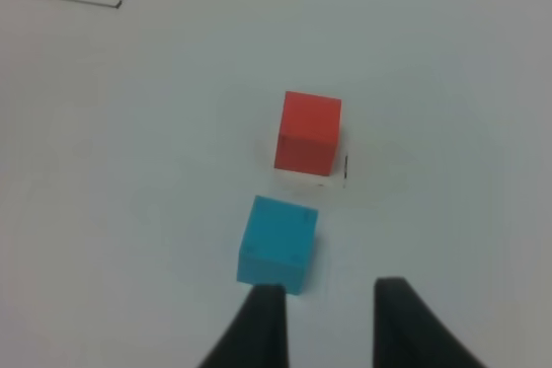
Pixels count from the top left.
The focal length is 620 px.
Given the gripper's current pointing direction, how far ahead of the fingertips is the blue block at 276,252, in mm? Roughly 208 millimeters
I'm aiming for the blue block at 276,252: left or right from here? Left
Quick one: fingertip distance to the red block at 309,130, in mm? Roughly 292 millimeters
